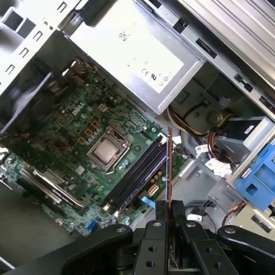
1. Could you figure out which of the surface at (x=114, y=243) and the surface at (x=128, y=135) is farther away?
surface at (x=128, y=135)
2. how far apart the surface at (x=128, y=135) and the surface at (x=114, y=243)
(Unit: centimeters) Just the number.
30
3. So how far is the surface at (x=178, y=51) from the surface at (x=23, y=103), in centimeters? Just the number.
18
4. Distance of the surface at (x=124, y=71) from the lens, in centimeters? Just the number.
25
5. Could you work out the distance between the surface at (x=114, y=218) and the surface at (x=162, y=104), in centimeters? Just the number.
25
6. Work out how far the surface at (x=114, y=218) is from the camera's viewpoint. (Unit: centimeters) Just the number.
41
